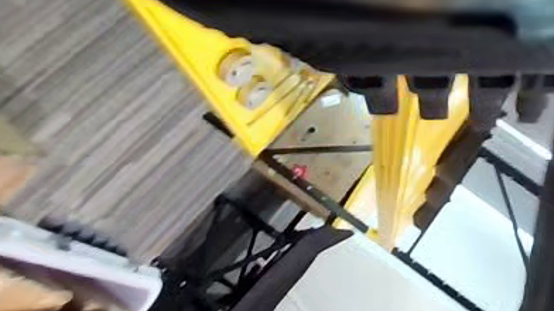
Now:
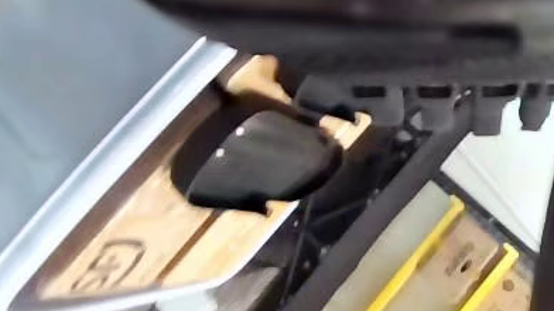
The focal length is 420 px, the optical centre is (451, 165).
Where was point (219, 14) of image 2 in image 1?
on the gripper
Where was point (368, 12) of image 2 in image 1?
on the gripper
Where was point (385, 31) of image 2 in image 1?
on the gripper
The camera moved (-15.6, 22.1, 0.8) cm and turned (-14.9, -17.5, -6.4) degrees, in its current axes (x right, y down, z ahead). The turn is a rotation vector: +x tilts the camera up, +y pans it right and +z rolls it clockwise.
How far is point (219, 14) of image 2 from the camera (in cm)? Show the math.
Same point in image 1: it moves with the camera, so can't triangulate
Depth ≈ 5.2 cm
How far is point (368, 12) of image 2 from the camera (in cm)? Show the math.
Same point in image 1: it moves with the camera, so can't triangulate
Depth ≈ 5.1 cm
